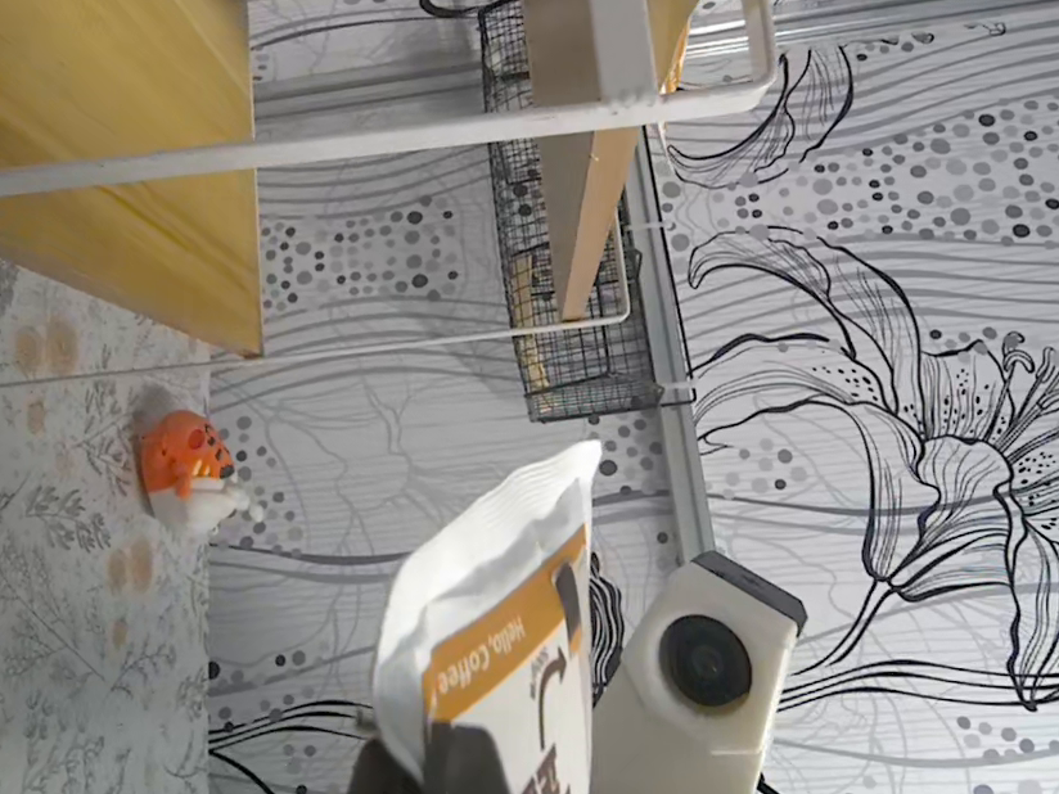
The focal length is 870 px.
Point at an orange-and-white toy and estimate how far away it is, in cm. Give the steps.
Pixel: (188, 468)
Edge pixels: (155, 425), (217, 523)
Size in pixels = √((217 - 155)² + (523 - 425)²) = 116 px
Real size ≈ 8.5 cm
Depth = focal length · real size / size in pixels = 870 · 8.5 / 116 = 63.8 cm
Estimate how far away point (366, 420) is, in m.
0.89
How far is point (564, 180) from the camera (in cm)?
28.8
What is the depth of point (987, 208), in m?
0.86
